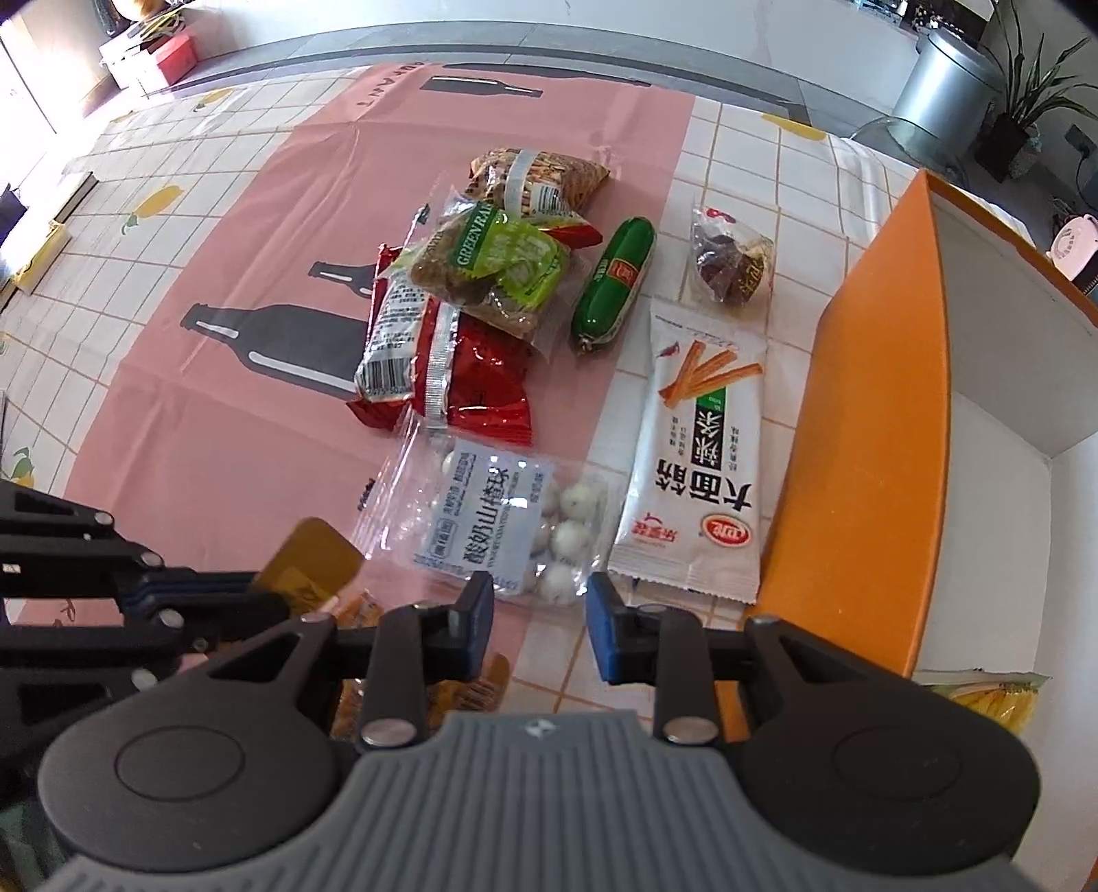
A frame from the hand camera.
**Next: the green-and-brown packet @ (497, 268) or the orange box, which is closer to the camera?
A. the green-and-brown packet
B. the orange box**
B. the orange box

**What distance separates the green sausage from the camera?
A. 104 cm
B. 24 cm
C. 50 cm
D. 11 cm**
B. 24 cm

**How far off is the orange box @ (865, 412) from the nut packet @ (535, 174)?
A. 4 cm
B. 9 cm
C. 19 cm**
C. 19 cm

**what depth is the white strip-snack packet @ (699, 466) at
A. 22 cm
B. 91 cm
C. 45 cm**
A. 22 cm

